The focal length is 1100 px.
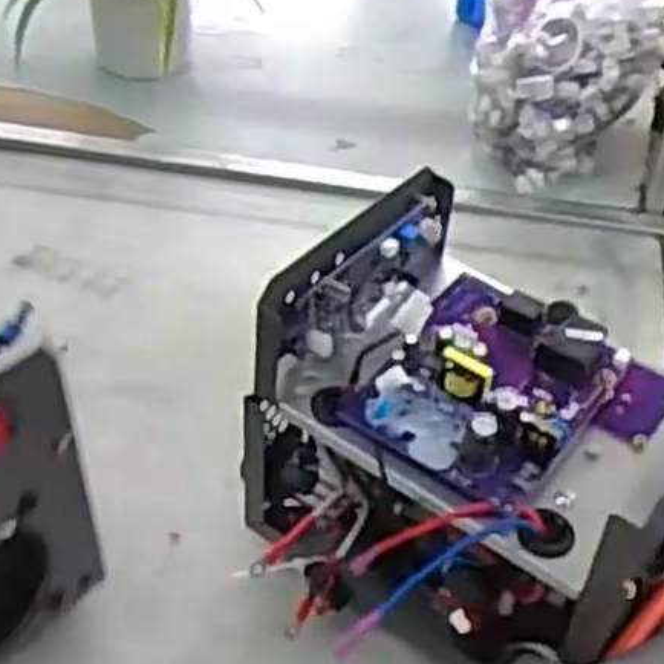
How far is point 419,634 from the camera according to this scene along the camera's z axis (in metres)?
0.607

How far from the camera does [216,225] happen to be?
0.923m

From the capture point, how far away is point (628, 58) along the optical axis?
0.896m

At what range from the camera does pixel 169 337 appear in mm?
833

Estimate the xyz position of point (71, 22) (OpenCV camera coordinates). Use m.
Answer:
(-0.280, -0.332, 1.168)

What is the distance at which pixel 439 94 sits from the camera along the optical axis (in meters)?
1.088

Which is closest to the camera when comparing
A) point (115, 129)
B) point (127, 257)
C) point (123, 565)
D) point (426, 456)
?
point (426, 456)

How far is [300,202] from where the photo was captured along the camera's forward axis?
3.087 feet

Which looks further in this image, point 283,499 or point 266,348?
point 283,499

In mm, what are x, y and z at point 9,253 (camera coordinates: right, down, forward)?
(-254, -62, 867)

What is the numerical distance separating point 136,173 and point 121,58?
17.0 cm

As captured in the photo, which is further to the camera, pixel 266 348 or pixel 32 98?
pixel 32 98

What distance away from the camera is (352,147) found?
1003 millimetres

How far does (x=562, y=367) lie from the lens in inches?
22.35

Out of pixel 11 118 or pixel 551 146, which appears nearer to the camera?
pixel 551 146

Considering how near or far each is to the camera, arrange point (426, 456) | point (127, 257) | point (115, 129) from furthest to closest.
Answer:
1. point (115, 129)
2. point (127, 257)
3. point (426, 456)

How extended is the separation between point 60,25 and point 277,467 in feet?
2.279

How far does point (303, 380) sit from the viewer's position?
59.0 cm

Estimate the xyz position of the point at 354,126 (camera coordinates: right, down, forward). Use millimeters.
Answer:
(21, -191, 1015)

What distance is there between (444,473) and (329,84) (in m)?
0.636

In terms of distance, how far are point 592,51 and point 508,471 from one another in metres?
0.483

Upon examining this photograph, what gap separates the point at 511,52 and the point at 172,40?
32.8 cm

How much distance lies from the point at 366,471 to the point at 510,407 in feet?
0.266
